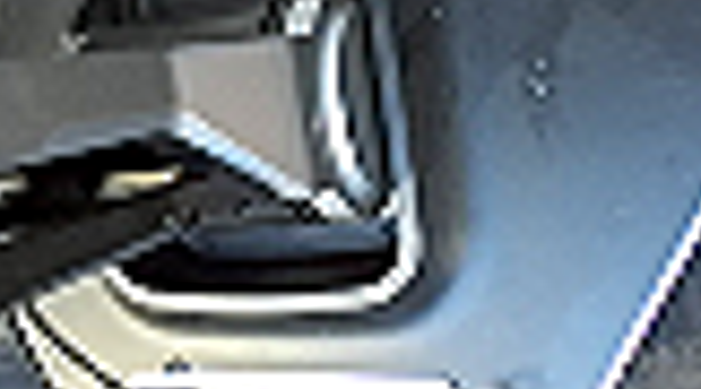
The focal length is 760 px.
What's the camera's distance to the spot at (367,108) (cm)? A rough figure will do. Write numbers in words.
Thirty-nine centimetres.
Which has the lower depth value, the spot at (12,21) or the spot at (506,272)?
The spot at (506,272).
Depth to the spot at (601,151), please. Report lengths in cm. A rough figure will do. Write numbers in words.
Forty centimetres.
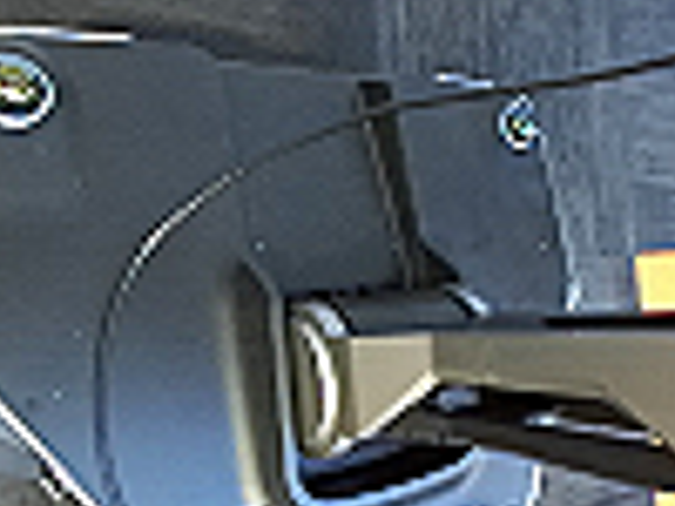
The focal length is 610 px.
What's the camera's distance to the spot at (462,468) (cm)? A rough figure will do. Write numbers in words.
Fifty-six centimetres.
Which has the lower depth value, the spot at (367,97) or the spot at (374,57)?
The spot at (367,97).
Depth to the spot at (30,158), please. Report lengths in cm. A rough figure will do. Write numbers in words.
Forty-seven centimetres.
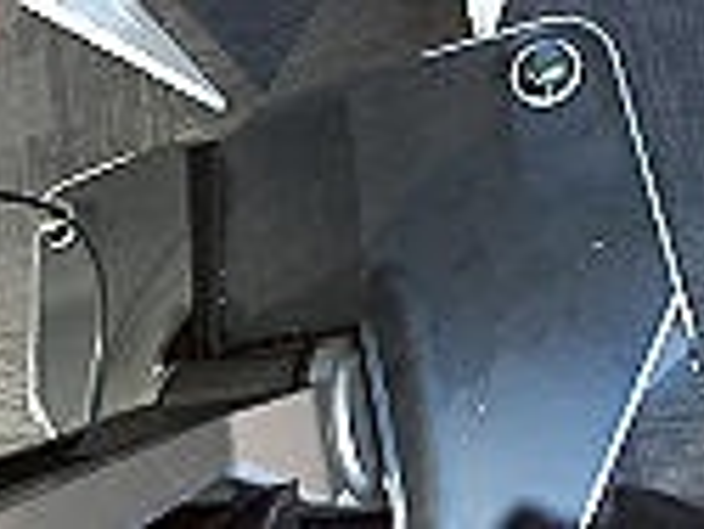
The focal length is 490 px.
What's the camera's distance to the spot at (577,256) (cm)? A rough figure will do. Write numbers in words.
Thirty-eight centimetres.
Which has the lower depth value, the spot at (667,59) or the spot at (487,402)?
The spot at (487,402).
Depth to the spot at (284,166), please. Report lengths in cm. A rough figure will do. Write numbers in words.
Fifty-four centimetres.
